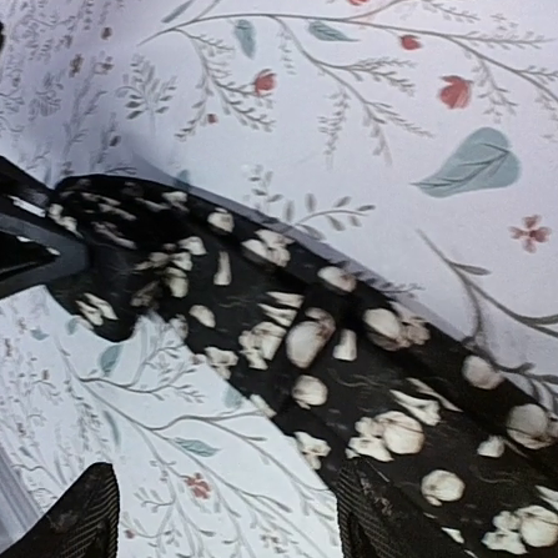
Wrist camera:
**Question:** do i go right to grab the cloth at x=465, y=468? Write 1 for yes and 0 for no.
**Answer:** 1

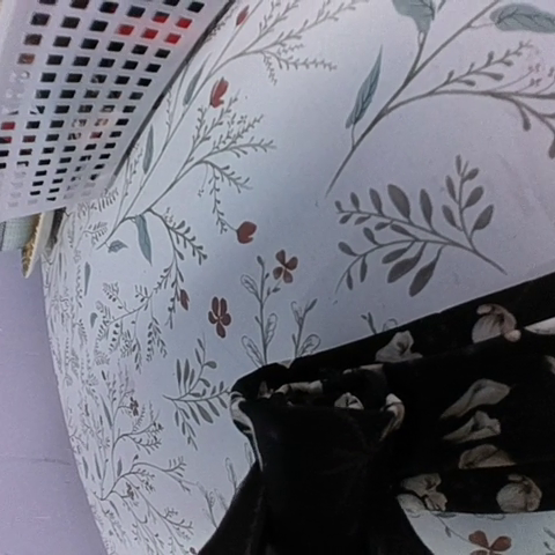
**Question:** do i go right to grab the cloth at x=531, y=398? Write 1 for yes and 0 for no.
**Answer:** 1

